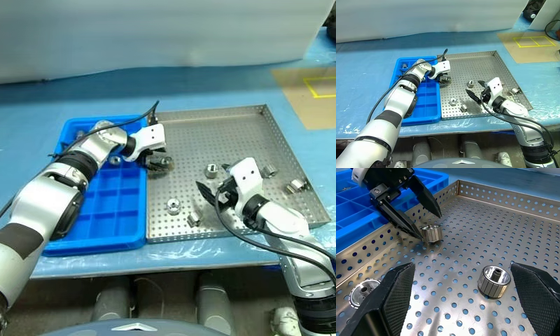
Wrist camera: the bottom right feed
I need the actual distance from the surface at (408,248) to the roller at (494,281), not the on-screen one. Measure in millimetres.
approx. 145 millimetres

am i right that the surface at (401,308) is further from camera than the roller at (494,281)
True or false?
false

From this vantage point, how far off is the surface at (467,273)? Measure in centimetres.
approx. 19.8 centimetres

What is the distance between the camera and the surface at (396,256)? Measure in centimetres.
approx. 21.8 centimetres

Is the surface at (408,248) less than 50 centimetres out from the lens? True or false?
true

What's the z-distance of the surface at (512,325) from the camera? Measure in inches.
approx. 5.9 inches

